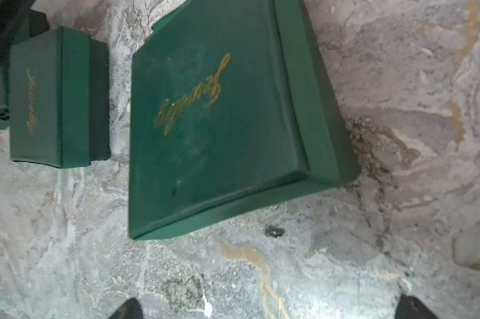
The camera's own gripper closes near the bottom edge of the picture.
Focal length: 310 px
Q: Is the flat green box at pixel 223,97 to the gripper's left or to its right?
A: left
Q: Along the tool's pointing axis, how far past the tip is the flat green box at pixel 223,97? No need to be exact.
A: 4 centimeters along the approach axis.
